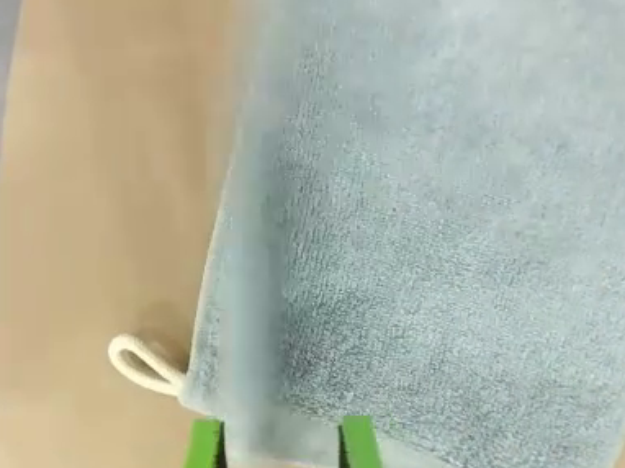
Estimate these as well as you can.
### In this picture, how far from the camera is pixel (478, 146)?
189 mm

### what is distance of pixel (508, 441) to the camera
203 mm

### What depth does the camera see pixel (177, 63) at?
198 mm

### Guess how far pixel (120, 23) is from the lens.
198 mm

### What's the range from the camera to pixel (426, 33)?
185 mm

